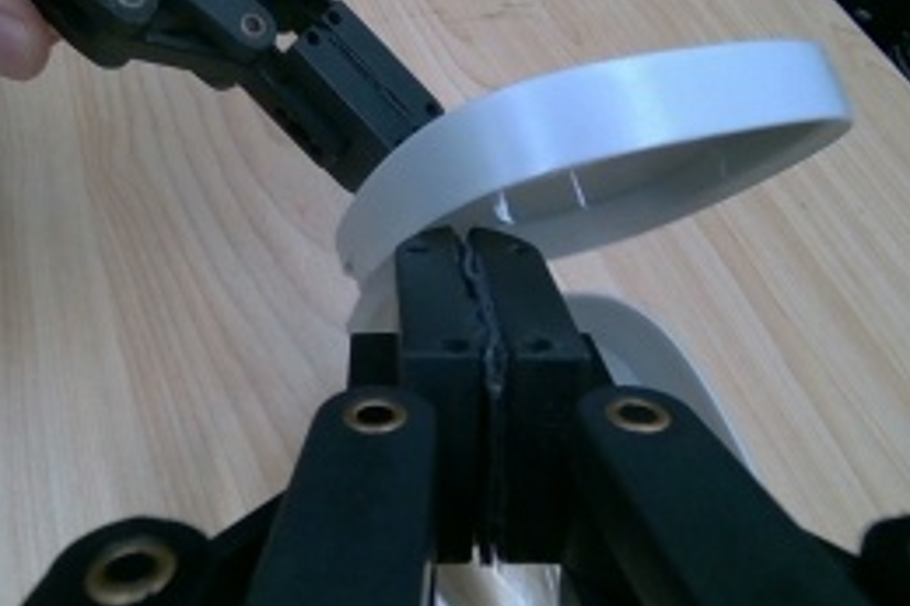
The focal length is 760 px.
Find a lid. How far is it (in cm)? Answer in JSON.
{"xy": [603, 141], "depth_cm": 8.9}
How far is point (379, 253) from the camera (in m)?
0.116
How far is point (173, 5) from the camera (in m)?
0.140
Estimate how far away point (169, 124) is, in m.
0.301
